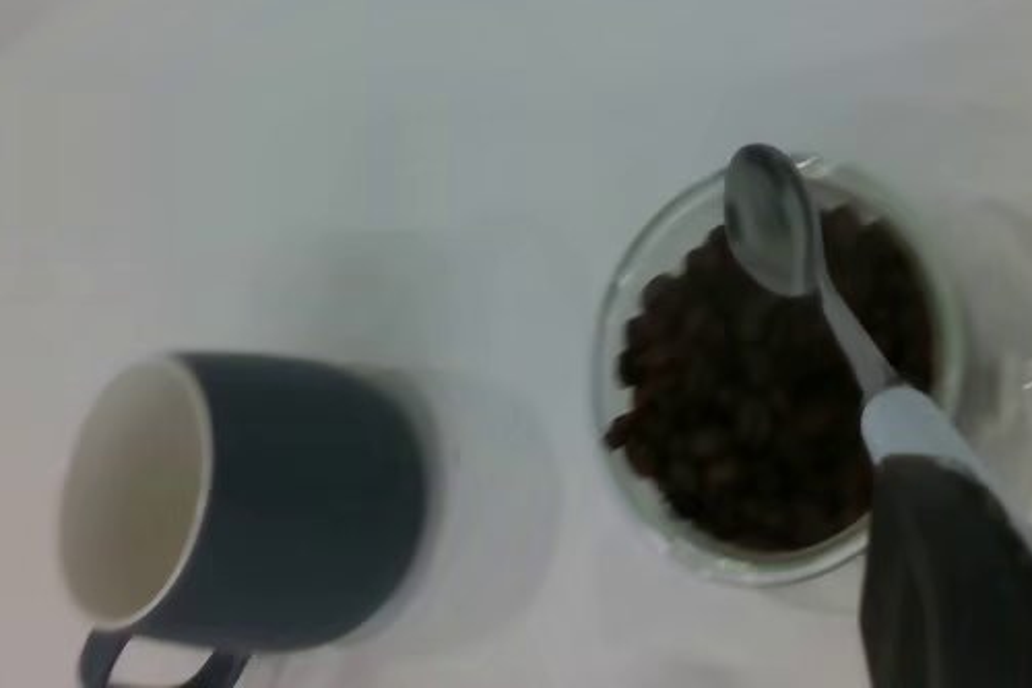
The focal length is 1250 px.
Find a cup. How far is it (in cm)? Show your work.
Location: (244, 511)
Edges: (60, 520), (422, 520)
Size in the image = 422 - 60 = 362 px
True size ≈ 11.2 cm
Depth = focal length × true size / size in the image = 1250 × 11.2 / 362 = 38.7 cm
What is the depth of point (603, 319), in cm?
29.4
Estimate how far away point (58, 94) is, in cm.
65.5
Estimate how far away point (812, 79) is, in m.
0.362
